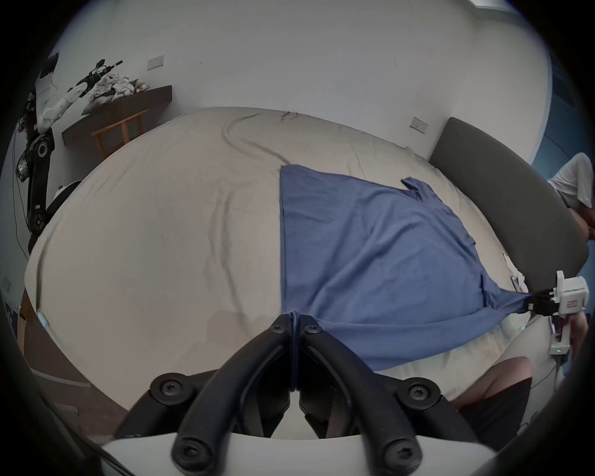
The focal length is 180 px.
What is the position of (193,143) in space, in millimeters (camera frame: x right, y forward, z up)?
(-368, 493, 338)

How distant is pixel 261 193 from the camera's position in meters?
0.36

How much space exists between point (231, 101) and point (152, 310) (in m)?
1.37

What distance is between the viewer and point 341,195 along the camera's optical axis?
16.19 inches

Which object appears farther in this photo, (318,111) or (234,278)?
(318,111)

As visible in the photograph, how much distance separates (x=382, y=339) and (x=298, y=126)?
956mm

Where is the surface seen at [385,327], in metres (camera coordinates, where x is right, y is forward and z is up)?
(0.121, 0.207, -0.123)

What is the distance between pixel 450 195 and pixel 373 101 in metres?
0.84

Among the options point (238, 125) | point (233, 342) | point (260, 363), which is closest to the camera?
point (260, 363)

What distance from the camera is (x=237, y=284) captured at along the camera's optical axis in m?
0.22

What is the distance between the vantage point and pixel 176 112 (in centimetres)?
94.7

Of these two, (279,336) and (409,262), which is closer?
(279,336)

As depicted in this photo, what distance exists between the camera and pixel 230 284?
220 mm

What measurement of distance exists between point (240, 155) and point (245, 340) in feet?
1.56

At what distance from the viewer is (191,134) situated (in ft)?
1.80

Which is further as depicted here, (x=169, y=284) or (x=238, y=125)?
(x=238, y=125)

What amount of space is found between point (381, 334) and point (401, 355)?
4.4 centimetres

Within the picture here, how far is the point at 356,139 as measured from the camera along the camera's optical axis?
2.847 feet

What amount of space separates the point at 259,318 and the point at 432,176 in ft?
3.86

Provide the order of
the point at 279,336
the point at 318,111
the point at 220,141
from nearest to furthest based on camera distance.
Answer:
the point at 279,336 < the point at 220,141 < the point at 318,111

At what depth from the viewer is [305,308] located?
0.22 metres

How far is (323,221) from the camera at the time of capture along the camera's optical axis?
335 millimetres

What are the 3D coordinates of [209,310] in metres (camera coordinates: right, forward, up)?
(-0.110, 0.192, -0.090)
